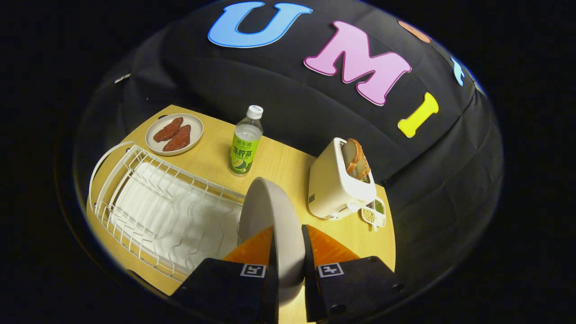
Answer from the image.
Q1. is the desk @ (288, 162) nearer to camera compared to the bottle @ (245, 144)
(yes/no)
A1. No

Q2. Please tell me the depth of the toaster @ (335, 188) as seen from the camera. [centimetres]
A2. 31.5 cm

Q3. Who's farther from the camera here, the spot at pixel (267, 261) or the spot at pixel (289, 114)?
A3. The spot at pixel (289, 114)

